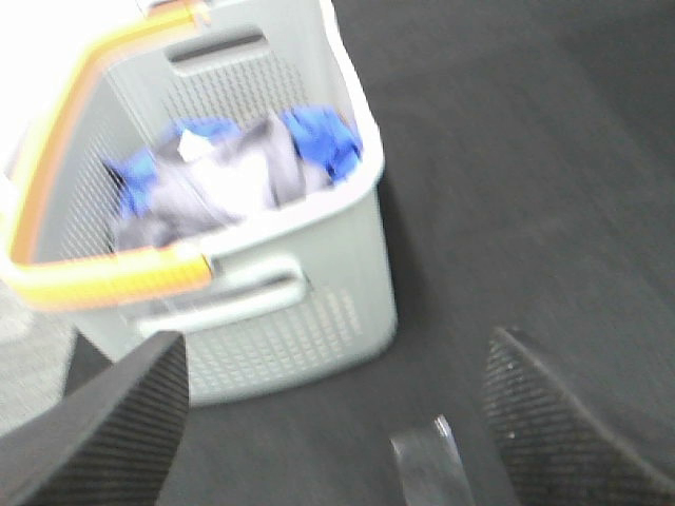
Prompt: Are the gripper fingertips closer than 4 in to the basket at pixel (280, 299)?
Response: no

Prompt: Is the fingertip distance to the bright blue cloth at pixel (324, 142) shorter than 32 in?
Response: yes

